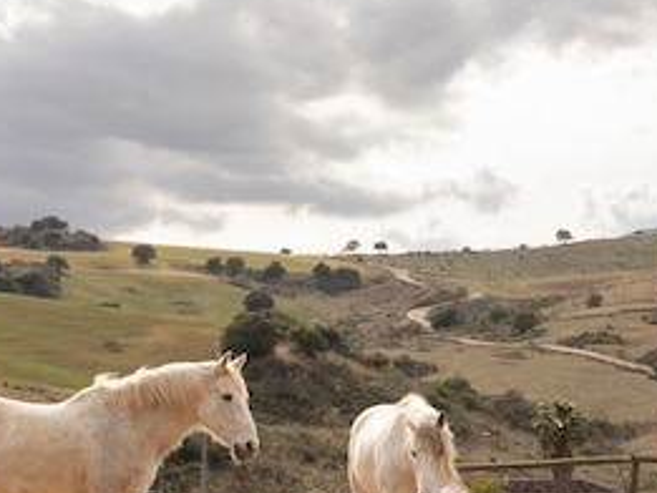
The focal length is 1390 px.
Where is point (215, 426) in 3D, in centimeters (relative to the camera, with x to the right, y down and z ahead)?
(-88, 142, 1110)

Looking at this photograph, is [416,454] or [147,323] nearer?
[416,454]

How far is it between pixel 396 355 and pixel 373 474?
58.0 meters

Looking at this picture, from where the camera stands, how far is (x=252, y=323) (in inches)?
2135

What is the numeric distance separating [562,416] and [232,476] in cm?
1471

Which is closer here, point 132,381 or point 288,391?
point 132,381

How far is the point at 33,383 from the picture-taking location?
53.0 metres

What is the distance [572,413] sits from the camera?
3384 cm

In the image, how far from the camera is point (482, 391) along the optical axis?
6147 cm

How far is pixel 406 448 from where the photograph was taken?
12.4 m

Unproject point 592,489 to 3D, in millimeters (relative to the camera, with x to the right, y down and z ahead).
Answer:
(8383, 7733, 43621)

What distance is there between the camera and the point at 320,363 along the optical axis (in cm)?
5467

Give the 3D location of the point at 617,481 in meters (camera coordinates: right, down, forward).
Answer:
(10.13, 8.27, 48.03)

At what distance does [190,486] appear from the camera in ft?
142

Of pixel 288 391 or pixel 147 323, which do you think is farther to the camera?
pixel 147 323

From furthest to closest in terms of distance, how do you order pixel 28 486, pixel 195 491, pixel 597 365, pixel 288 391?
pixel 597 365 > pixel 288 391 > pixel 195 491 > pixel 28 486

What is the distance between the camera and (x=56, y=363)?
6187cm

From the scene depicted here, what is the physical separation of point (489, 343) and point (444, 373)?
511 inches

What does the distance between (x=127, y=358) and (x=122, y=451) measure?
53.7m

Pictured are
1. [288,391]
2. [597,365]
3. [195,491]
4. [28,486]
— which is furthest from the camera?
[597,365]

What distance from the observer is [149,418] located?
10992mm

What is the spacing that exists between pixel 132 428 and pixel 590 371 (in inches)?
2202

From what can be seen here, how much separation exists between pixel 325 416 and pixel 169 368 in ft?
132
